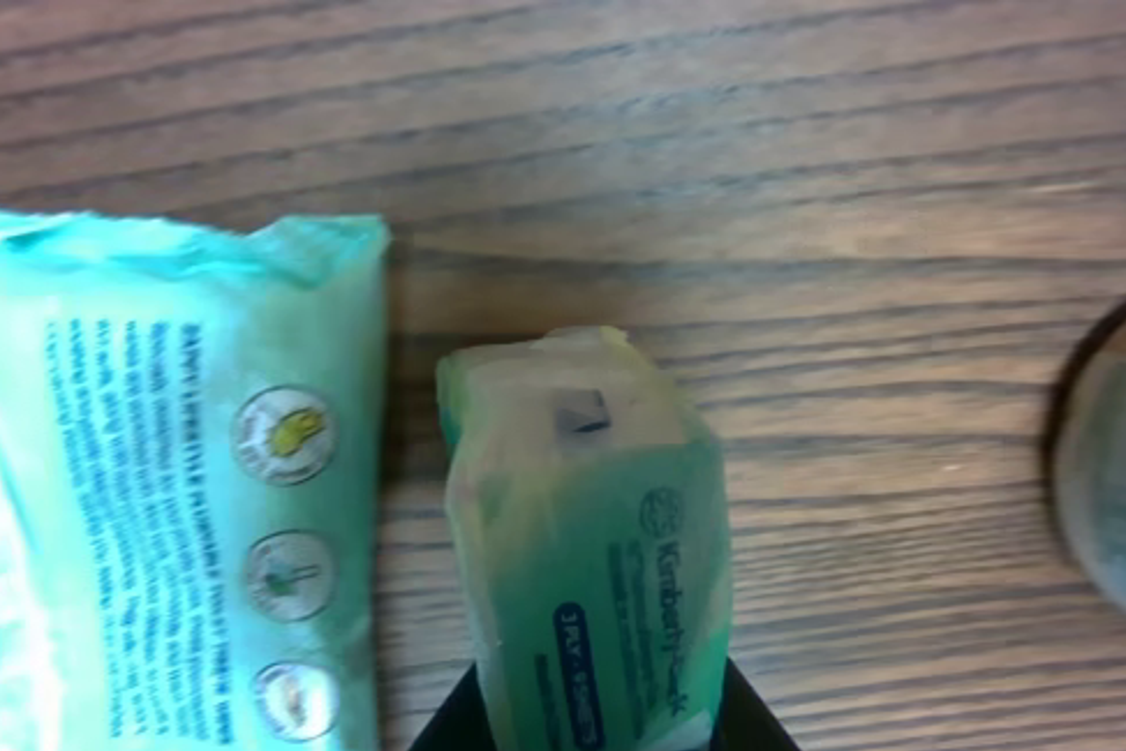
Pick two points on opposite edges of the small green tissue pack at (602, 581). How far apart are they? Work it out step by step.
Physical span ≈ 2.6 cm
Edge pixels: (463, 588), (728, 575)
Span in the image = √((728 - 463)² + (588 - 575)²) = 265 px
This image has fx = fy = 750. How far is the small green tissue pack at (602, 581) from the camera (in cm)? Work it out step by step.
Distance = focal length · physical span / span in the image = 750 · 2.6 / 265 = 7.4 cm
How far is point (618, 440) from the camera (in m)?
0.073
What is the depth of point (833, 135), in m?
0.123
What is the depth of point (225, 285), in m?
0.092
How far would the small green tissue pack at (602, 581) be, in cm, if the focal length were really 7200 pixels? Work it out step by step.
Distance = focal length · physical span / span in the image = 7200 · 2.6 / 265 = 70.6 cm
